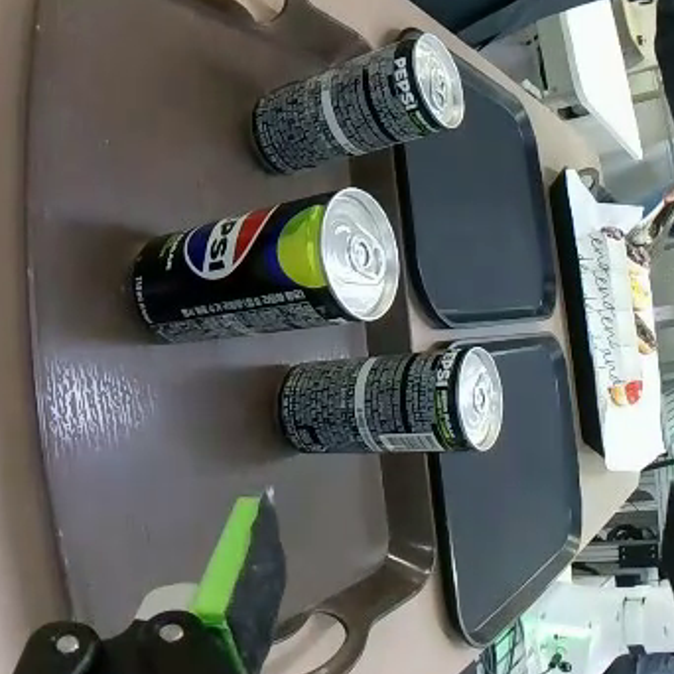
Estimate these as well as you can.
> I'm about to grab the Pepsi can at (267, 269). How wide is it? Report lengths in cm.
about 4.8 cm
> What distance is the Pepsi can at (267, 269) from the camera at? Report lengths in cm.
about 26.1 cm
